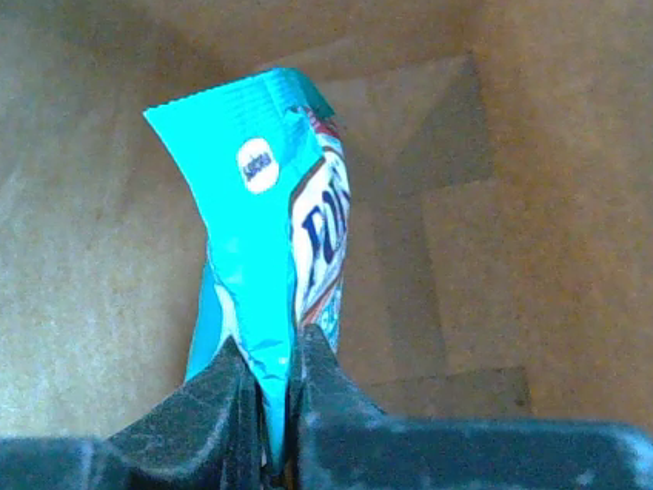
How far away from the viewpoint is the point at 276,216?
118 mm

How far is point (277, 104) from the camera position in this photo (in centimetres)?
12.8

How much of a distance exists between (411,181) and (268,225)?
0.246 m

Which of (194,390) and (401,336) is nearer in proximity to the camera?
(194,390)

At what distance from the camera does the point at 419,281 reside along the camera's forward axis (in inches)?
14.09

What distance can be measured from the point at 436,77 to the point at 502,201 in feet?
0.251

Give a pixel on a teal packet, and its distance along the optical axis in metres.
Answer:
(254, 211), 0.113 metres

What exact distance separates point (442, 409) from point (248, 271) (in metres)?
0.271

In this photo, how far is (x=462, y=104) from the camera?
33.5 centimetres

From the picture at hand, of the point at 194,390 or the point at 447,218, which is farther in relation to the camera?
the point at 447,218

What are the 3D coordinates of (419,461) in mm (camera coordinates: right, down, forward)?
(5, 12, 33)

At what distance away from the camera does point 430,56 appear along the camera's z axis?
13.00 inches

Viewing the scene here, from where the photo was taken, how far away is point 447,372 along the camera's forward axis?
0.357 meters

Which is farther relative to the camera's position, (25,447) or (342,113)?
(342,113)

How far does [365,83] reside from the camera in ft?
1.134

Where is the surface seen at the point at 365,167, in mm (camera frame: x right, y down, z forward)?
(23, -45, 355)

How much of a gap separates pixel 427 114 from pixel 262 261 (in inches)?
9.84

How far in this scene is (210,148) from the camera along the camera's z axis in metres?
0.108
